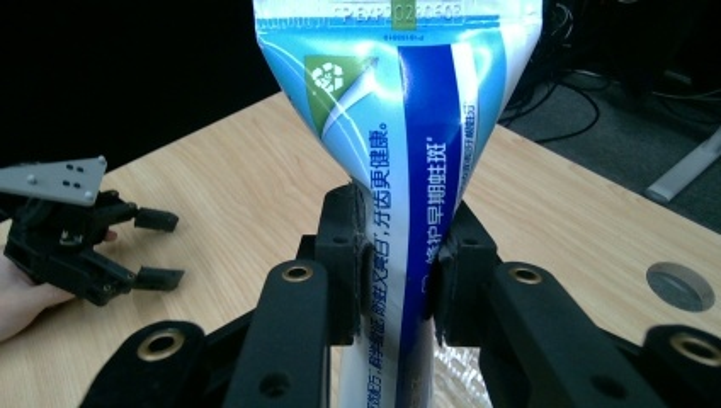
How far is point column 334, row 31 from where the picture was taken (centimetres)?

7.2 cm

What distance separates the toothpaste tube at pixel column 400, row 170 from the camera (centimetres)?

7.5 cm

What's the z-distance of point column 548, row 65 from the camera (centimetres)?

153.8 cm

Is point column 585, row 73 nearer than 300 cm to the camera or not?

Yes

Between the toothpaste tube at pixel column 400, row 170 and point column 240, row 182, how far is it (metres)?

0.414 m

